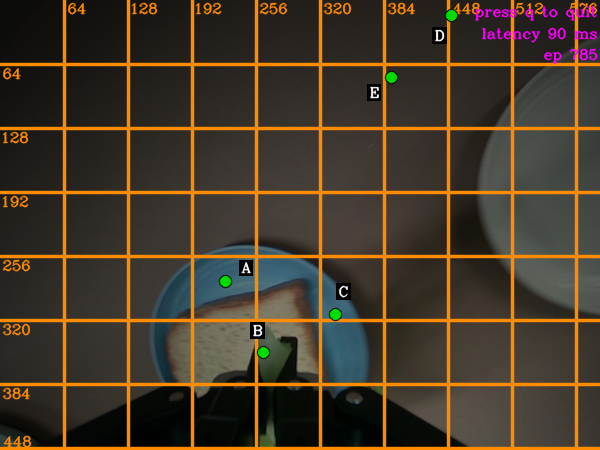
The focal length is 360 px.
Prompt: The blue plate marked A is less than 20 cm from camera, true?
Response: no

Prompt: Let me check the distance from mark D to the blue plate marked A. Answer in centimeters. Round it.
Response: approximately 28 cm

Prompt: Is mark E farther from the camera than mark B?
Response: yes

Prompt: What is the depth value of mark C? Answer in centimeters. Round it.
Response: approximately 31 cm

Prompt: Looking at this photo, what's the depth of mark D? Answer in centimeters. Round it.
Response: approximately 27 cm

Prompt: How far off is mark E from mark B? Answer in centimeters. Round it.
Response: approximately 24 cm

